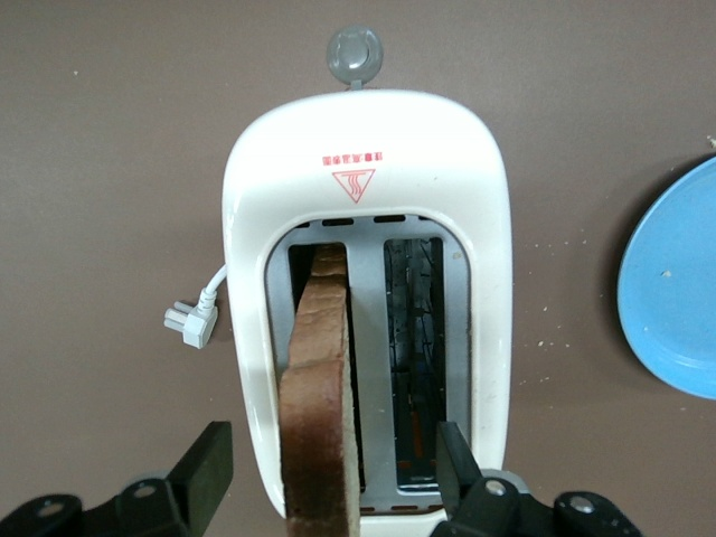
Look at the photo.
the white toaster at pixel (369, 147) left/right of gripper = right
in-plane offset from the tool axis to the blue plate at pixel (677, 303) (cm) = right: 26.0, up: 2.3
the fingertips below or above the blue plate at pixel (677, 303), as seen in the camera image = below
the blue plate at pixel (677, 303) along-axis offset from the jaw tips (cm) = 17.9
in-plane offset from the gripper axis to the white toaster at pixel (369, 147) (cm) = right: 1.3, up: 11.1
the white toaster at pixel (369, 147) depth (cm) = 17.1
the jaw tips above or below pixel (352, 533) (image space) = above
